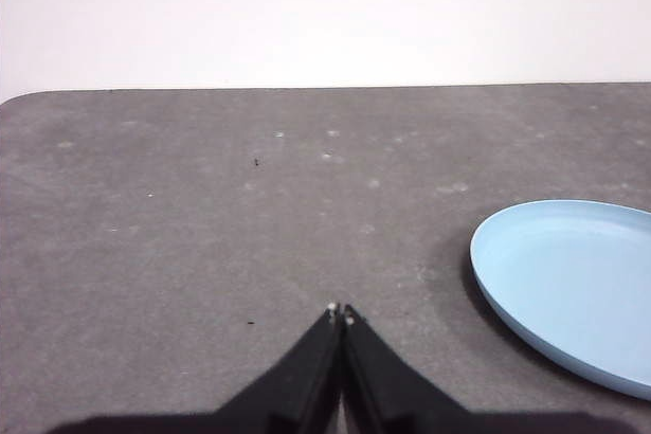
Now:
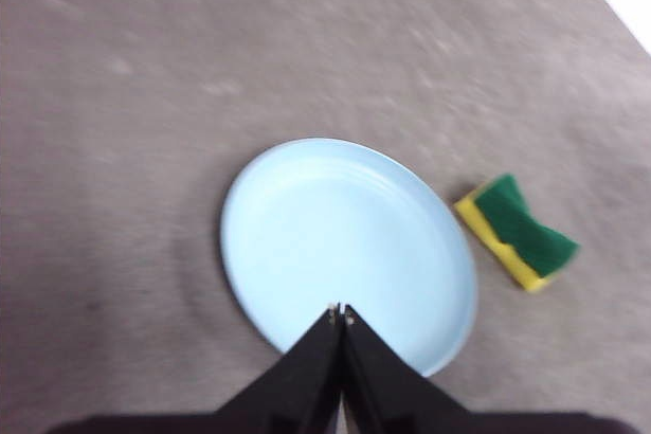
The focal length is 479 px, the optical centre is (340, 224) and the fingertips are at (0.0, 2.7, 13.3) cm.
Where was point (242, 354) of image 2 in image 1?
[510, 369]
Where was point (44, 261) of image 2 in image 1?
[325, 290]
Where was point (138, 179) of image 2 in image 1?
[393, 242]
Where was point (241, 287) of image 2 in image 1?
[506, 310]
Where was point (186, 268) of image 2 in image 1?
[442, 299]
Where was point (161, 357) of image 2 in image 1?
[426, 361]
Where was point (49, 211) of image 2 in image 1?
[328, 260]
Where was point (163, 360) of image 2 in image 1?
[429, 364]
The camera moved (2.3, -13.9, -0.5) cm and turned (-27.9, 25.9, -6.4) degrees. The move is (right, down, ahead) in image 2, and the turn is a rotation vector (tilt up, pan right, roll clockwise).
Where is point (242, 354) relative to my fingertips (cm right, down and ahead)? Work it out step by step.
In image 1: (510, 369)
Lens distortion: small
Without the rotation = (510, 369) rotated by (27.9, -25.9, 6.4) degrees = (279, 130)
Parallax in y = 130 - 354 = -224 px
Pixels from centre = 130 - 224 = -94 px
Depth = (focal length · move down - pixels from centre · move ahead) / parallax = (479 · (-13.9) - (-94) · (-0.5)) / (-224) = (-6658.1 - 47) / (-224) = -6705.1 / (-224) = 29.9 cm
Right of the camera = (x - centre x) · depth / focal length = (242 - 340) · 29.9 / 479 = -6.1 cm
Down from the camera = (y - centre y) · depth / focal length = (354 - 224) · 29.9 / 479 = 8.1 cm
Offset = (right, down, depth) - fingertips = (-6.1, 8.1, 29.9) - (0.0, 2.7, 13.3) = (-6.1, 5.4, 16.6) cm
Would closing now pinch that exact spot? no
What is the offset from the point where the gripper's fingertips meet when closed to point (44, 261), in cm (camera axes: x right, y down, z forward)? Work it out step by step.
In image 1: (325, 290)
Lens distortion: small
Without the rotation = (325, 290) rotated by (27.9, -25.9, 6.4) degrees = (81, 20)
Parallax in y = 20 - 261 = -241 px
Pixels from centre = 20 - 224 = -204 px
Depth = (focal length · move down - pixels from centre · move ahead) / parallax = (479 · (-13.9) - (-204) · (-0.5)) / (-241) = (-6658.1 - 102) / (-241) = -6760.1 / (-241) = 28.1 cm
Right of the camera ≈ -17.2 cm
Down from the camera ≈ 2.2 cm
Offset = (right, down, depth) - fingertips = (-17.2, 2.2, 28.1) - (0.0, 2.7, 13.3) = (-17.2, -0.5, 14.8) cm
Would closing now pinch that exact spot? no
